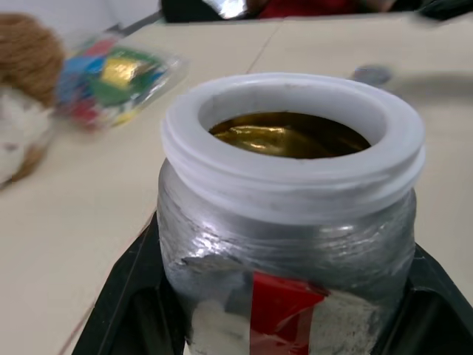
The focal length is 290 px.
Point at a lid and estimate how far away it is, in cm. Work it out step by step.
Pixel: (371, 75)
Edge pixels: (355, 69), (390, 79)
Apparent size = √((390 − 355)² + (79 − 69)²) = 36 px
Physical size ≈ 5.1 cm
Distance from the camera = focal length × physical size ÷ apparent size = 290 × 5.1 ÷ 36 = 41.1 cm
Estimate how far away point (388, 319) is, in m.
0.06
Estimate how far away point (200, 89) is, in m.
0.06
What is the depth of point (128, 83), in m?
0.36
